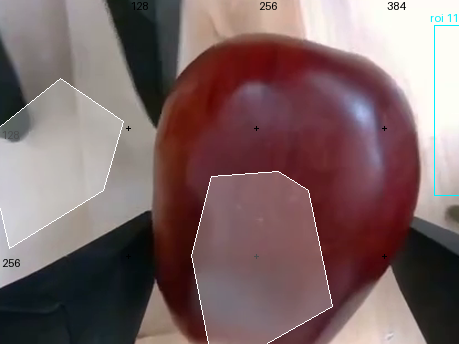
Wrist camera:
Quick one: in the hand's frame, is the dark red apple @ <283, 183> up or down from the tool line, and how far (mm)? 30 up
